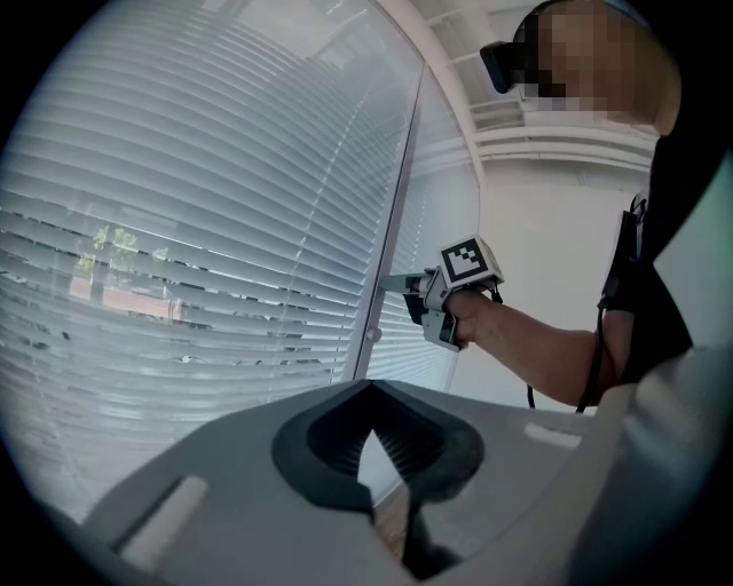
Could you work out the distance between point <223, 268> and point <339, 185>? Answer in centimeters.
23.4 cm
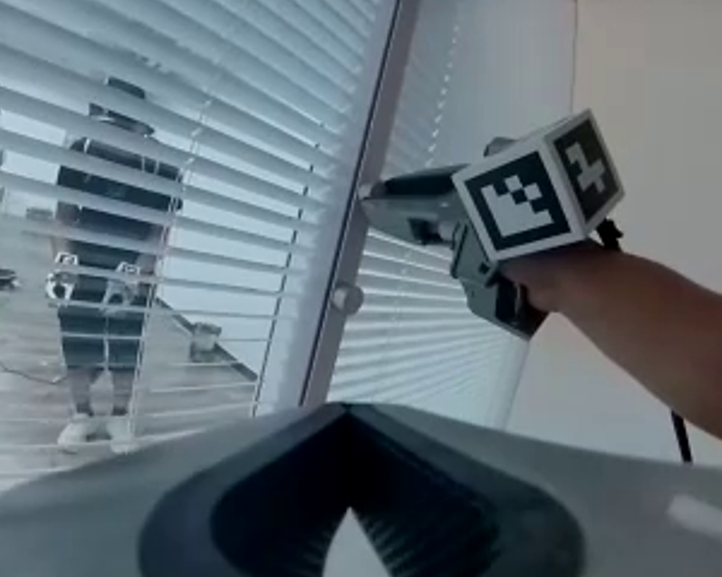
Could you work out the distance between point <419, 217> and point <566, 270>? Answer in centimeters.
11.2 cm
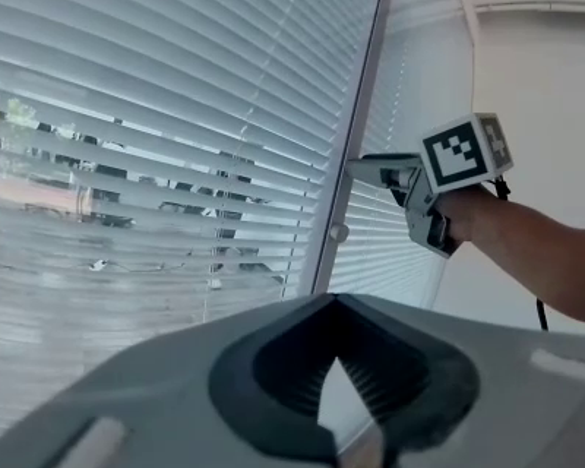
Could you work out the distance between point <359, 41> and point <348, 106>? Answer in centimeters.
13.7 cm
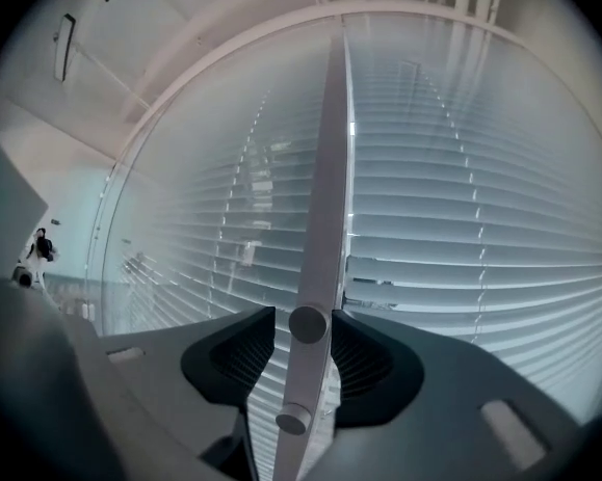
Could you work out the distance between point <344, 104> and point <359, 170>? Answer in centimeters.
7.9 cm
